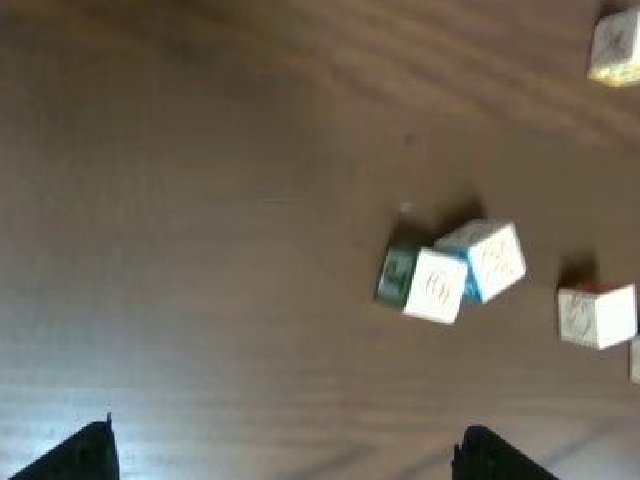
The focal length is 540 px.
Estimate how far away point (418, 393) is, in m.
0.29
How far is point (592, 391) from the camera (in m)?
0.35
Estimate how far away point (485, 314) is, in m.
0.31
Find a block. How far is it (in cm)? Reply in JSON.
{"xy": [630, 58], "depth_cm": 29.7}
